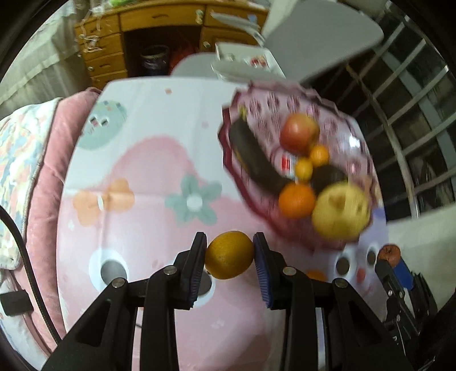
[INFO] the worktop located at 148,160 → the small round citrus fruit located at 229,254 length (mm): 196
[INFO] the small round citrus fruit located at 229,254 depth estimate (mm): 104
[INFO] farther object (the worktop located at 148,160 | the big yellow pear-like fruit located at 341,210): worktop
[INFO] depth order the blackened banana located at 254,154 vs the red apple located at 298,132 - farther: red apple
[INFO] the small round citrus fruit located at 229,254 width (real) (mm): 36
